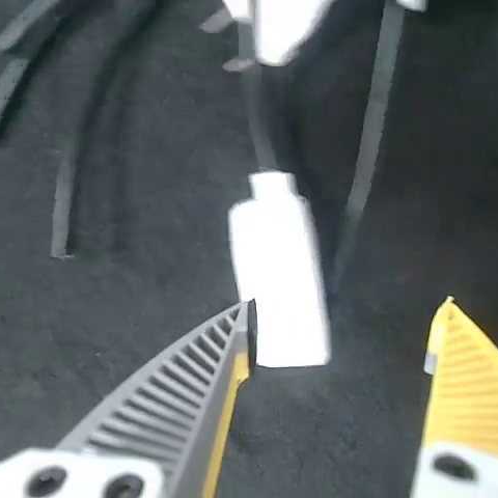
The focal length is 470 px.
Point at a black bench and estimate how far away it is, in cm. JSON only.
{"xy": [496, 208], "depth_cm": 15.2}
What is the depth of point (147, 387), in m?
0.090
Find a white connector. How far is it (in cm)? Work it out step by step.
Pixel: (279, 292)
Opposite edges: (262, 173), (293, 366)
Apparent span = √((293 - 262)² + (366 - 173)²) = 195 px
Real span ≈ 5.7 cm
Depth = focal length · real span / apparent span = 470 · 5.7 / 195 = 13.7 cm
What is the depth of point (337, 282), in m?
0.162
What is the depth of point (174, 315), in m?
0.170
